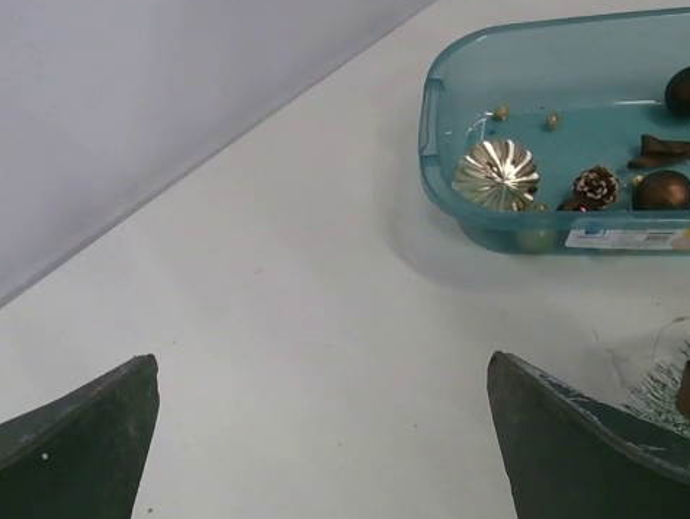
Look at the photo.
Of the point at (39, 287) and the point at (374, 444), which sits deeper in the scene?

point at (39, 287)

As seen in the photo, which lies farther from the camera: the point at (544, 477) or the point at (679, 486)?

point at (544, 477)

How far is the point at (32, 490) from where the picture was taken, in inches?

3.3

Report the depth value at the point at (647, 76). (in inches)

23.5

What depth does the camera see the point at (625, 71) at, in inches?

23.5

